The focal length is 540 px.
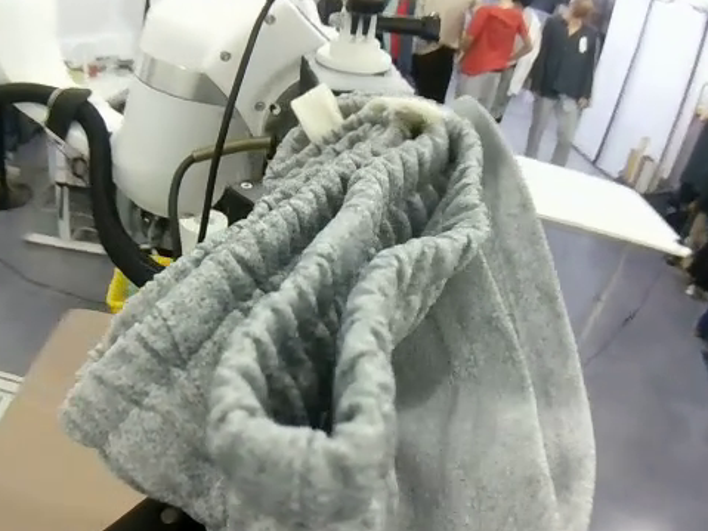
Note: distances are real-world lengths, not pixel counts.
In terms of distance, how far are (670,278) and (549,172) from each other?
2063mm

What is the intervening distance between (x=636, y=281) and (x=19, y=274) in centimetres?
362.0

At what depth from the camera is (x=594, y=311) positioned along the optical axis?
6.938 feet

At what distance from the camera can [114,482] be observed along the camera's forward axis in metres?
0.583

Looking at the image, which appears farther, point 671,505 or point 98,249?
point 98,249

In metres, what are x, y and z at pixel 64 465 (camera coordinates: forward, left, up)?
(0.583, 0.369, -0.255)

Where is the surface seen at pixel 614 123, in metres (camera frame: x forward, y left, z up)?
(5.343, -2.898, 1.579)

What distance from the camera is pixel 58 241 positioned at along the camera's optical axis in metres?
2.367

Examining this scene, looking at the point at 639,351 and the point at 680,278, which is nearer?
the point at 639,351

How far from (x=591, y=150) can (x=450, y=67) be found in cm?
281.0

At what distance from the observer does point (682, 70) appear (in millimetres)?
4424

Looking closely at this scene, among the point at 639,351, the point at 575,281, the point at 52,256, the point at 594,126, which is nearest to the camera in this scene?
the point at 52,256

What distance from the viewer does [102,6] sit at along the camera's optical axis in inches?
84.08

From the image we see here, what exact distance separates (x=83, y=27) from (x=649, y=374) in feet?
10.792

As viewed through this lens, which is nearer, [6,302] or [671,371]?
[6,302]

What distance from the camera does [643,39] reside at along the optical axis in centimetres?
490.8

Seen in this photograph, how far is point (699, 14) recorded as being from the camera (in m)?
4.133

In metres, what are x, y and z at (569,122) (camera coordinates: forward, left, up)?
(4.142, -1.812, 1.201)

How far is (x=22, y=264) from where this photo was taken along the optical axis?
2.226 meters

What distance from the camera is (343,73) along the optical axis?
25.2 cm

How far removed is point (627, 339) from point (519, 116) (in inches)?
109.28

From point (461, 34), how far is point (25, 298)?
10.754 feet

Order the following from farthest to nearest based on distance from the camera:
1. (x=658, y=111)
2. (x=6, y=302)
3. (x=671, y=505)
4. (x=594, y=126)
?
(x=594, y=126) > (x=658, y=111) > (x=6, y=302) > (x=671, y=505)
